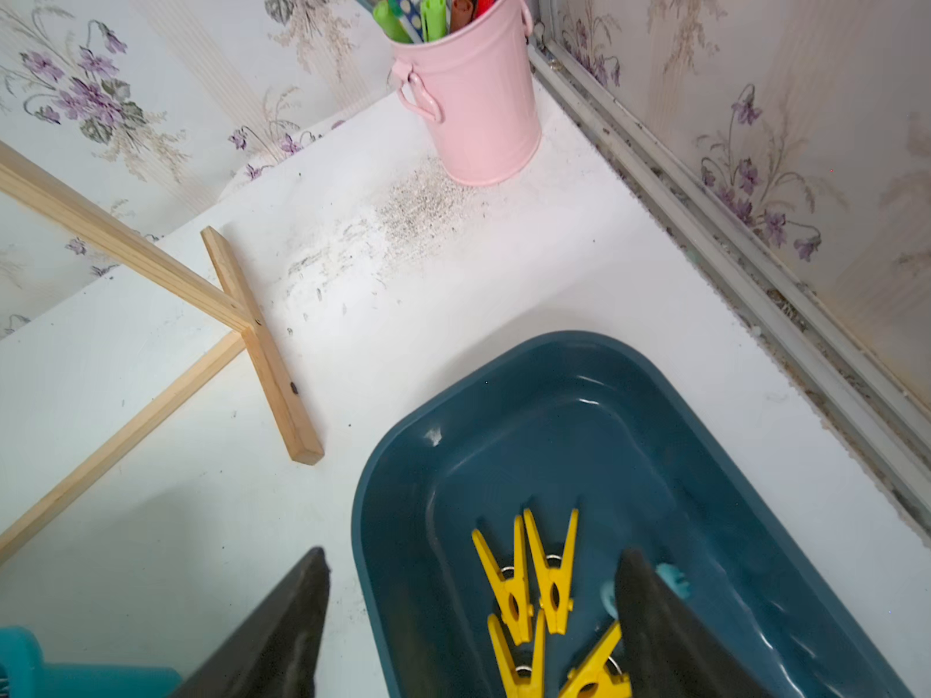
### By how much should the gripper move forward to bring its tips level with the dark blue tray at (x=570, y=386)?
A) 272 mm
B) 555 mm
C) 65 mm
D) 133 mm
D)

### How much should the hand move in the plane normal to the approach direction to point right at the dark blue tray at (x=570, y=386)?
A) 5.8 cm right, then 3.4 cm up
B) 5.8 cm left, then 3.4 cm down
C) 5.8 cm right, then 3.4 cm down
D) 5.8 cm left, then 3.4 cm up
C)

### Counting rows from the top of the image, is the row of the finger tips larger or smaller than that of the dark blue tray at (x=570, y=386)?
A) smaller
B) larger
B)

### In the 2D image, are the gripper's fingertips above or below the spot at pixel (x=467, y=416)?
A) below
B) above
A)

